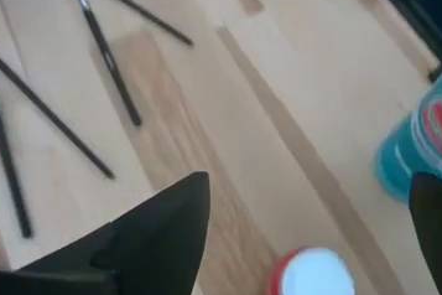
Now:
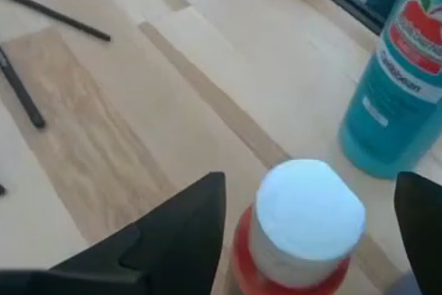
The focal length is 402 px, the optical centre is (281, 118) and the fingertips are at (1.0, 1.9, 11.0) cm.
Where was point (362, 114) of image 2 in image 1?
[392, 158]
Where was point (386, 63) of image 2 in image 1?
[416, 135]
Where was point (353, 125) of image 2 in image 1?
[385, 162]
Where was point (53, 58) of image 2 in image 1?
[148, 61]
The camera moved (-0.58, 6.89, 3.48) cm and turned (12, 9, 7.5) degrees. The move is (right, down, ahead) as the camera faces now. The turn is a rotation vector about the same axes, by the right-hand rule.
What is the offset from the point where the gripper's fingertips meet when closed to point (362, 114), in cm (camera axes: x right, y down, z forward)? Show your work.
Same point in image 1: (392, 158)
Lens distortion: small
Without the rotation = (392, 158) rotated by (-12, -9, -7.5) degrees = (339, 232)
Disparity in y = 232 − 114 = 118 px
Pixels from centre = 232 − 118 = 114 px
Depth = (focal length × move down − pixels from centre × move ahead) ÷ disparity = (402 × 6.89 − 114 × 3.48) ÷ 118 = (2769.78 − 396.72) ÷ 118 = 2373.06 ÷ 118 = 20.1 cm
Right of the camera = (x − centre x) × depth ÷ focal length = (362 − 281) × 20.1 ÷ 402 = 4.1 cm
Down from the camera = (y − centre y) × depth ÷ focal length = (114 − 118) × 20.1 ÷ 402 = -0.2 cm
From the fingertips = (right, down, depth) − fingertips = (4.1, -0.2, 20.1) − (1.0, 1.9, 11.0) = (3.1, -2.1, 9.1) cm
Would closing now pinch that exact spot? no
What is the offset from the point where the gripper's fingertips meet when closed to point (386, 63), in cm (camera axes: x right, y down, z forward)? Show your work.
Same point in image 1: (416, 135)
Lens distortion: small
Without the rotation = (416, 135) rotated by (-12, -9, -7.5) degrees = (358, 205)
Disparity in y = 205 − 63 = 142 px
Pixels from centre = 205 − 118 = 87 px
Depth = (focal length × move down − pixels from centre × move ahead) ÷ disparity = (402 × 6.89 − 87 × 3.48) ÷ 142 = (2769.78 − 302.76) ÷ 142 = 2467.02 ÷ 142 = 17.4 cm
Right of the camera = (x − centre x) × depth ÷ focal length = (386 − 281) × 17.4 ÷ 402 = 4.5 cm
Down from the camera = (y − centre y) × depth ÷ focal length = (63 − 118) × 17.4 ÷ 402 = -2.4 cm
From the fingertips = (right, down, depth) − fingertips = (4.5, -2.4, 17.4) − (1.0, 1.9, 11.0) = (3.5, -4.3, 6.4) cm
Would closing now pinch that exact spot? no
